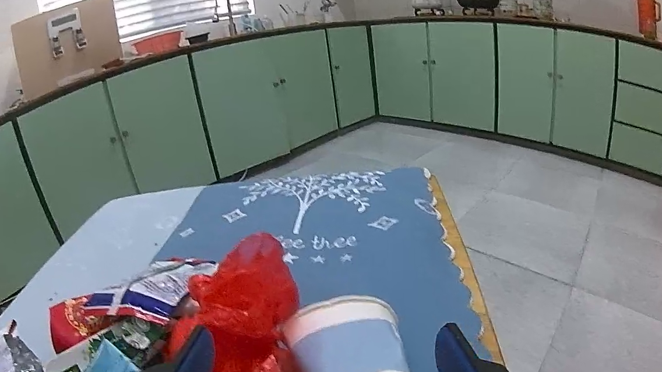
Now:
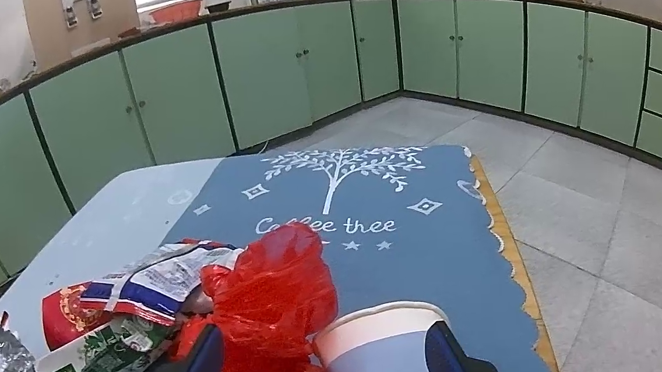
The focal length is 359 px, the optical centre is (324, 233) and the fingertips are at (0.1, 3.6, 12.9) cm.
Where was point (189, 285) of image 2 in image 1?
[179, 293]
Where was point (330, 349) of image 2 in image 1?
[294, 334]
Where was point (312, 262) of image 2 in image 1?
[276, 263]
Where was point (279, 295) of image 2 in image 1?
[251, 289]
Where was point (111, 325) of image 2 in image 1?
[112, 329]
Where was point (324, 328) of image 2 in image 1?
[288, 318]
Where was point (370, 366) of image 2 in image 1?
[326, 347]
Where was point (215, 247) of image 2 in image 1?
[200, 263]
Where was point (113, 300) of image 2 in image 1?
[114, 306]
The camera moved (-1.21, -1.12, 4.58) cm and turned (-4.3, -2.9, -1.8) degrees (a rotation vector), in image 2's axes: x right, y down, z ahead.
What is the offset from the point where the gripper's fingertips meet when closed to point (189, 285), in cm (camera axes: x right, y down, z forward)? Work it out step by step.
Match in image 1: (179, 293)
Lens distortion: small
Without the rotation = (179, 293) rotated by (4.3, 2.9, 1.8) degrees = (200, 261)
Parallax in y = 261 − 285 = -24 px
Pixels from centre = 261 − 233 = 28 px
Depth = (focal length × move down − pixels from centre × move ahead) / parallax = (359 × (-1.12) − 28 × 4.58) / (-24) = (-402.08 − 128.24) / (-24) = -530.32 / (-24) = 22.1 cm
Right of the camera ≈ -8.8 cm
Down from the camera ≈ 3.4 cm
From the fingertips = (right, down, depth) − fingertips = (-8.8, 3.4, 22.1) − (0.1, 3.6, 12.9) = (-8.9, -0.2, 9.2) cm
Between the fingers? no
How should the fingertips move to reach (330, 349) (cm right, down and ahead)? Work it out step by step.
Match in image 1: (294, 334)
Lens distortion: small
Without the rotation = (294, 334) rotated by (4.3, 2.9, 1.8) degrees = (310, 305)
Parallax in y = 305 − 349 = -44 px
Pixels from centre = 305 − 233 = 72 px
Depth = (focal length × move down − pixels from centre × move ahead) / parallax = (359 × (-1.12) − 72 × 4.58) / (-44) = (-402.08 − 329.76) / (-44) = -731.84 / (-44) = 16.6 cm
Right of the camera ≈ 0.3 cm
Down from the camera ≈ 5.6 cm
From the fingertips = (right, down, depth) − fingertips = (0.3, 5.6, 16.6) − (0.1, 3.6, 12.9) = (0.2, 2.0, 3.7) cm
Between the fingers? no
